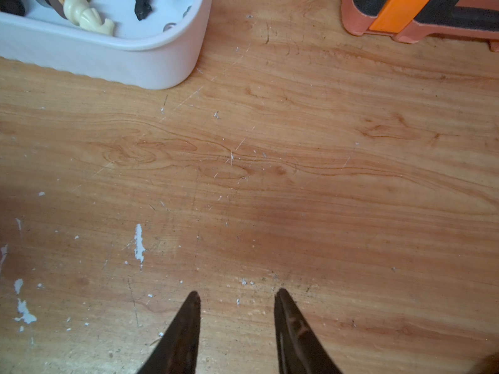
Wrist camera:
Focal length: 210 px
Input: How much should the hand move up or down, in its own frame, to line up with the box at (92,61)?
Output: 3.7 inches up.
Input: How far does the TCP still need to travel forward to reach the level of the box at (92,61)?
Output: 5.0 inches.
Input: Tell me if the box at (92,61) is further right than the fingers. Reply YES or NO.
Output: NO.
